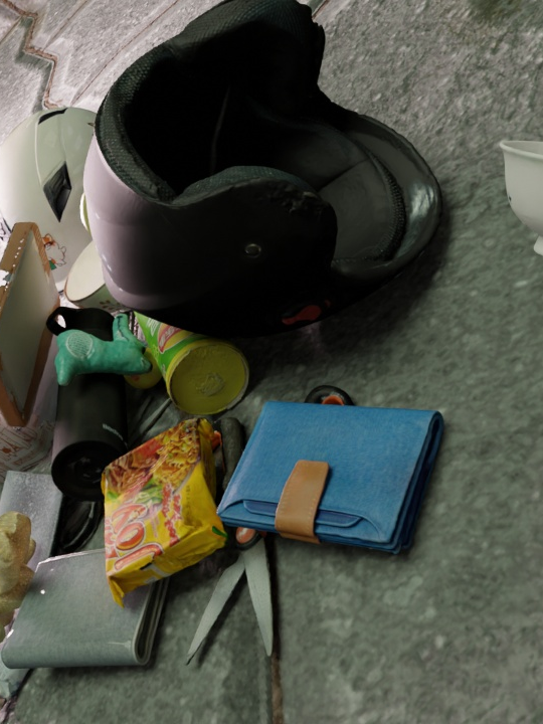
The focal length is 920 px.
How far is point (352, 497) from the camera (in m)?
0.597
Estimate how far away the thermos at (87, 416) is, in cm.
88.6
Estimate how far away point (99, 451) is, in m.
0.855
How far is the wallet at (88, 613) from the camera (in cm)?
72.5
